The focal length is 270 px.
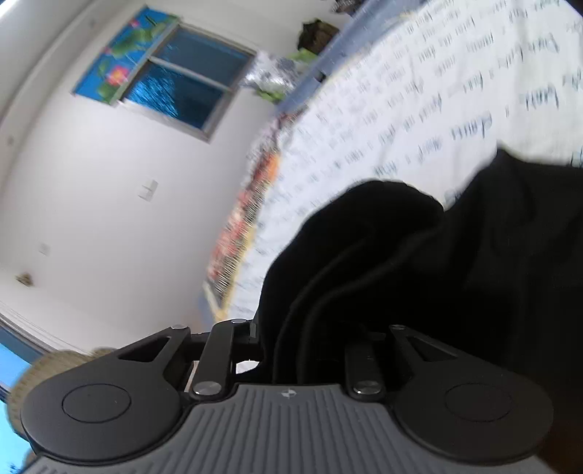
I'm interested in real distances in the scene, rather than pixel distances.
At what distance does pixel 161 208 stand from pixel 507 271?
2.235m

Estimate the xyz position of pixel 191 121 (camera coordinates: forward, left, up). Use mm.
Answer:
(2080, 847, 1064)

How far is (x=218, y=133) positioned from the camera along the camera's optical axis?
2.142 meters

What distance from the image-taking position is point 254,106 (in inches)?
86.90

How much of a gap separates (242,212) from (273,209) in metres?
0.611

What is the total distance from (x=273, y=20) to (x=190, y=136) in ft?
5.162

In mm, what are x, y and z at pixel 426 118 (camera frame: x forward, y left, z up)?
(250, -151, 139)

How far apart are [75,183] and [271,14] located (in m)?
2.457

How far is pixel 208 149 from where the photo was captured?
212.2 cm

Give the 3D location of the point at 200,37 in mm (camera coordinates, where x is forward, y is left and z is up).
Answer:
(2014, 885, 2064)

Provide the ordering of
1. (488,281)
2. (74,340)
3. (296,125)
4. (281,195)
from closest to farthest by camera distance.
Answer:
(488,281) < (281,195) < (296,125) < (74,340)

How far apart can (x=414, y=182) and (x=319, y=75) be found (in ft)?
3.520

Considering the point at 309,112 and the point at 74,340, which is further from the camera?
the point at 74,340

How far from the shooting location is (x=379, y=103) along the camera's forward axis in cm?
36.6

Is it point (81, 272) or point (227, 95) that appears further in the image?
point (227, 95)

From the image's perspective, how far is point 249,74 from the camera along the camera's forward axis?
2.001 m

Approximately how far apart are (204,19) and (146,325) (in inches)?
116.87

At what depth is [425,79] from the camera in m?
0.269

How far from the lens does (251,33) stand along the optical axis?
6.925 ft

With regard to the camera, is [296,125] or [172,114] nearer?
[296,125]

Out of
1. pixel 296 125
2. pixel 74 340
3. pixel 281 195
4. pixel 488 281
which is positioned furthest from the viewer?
pixel 74 340

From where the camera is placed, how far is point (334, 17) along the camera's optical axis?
74.43 inches

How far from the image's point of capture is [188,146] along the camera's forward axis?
2069mm
